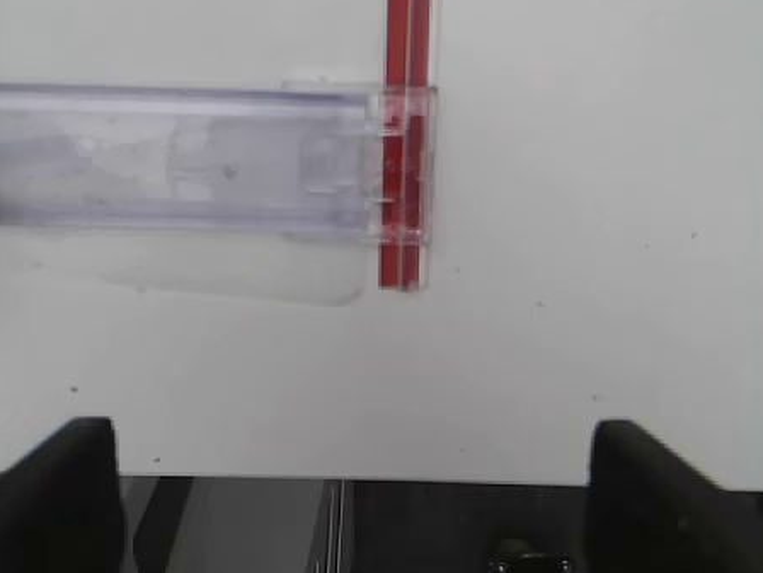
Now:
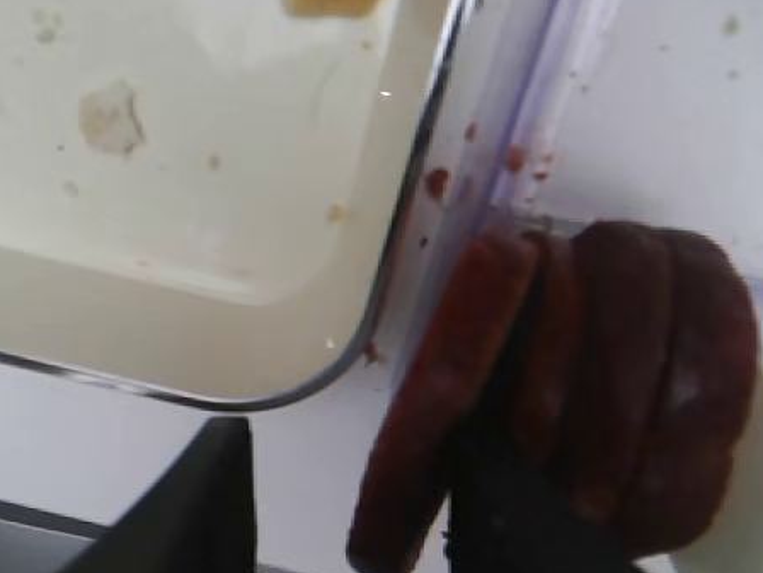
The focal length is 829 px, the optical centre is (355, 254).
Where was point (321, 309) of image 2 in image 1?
out of view
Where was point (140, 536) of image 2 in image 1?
on the gripper
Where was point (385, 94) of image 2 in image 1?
out of view
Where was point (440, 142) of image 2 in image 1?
out of view
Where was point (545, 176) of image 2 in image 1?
out of view
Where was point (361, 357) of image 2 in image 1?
out of view
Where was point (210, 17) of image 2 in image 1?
out of view
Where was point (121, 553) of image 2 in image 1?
on the gripper
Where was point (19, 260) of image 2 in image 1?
out of view
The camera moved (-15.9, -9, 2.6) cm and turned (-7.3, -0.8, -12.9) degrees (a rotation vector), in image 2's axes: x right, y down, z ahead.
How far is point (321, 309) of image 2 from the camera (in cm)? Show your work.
Match in image 1: out of view, so can't triangulate
Depth by eye ≈ 16.8 cm
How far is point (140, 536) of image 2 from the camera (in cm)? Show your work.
Match in image 1: it moves with the camera, so can't triangulate
Depth by eye ≈ 8.6 cm
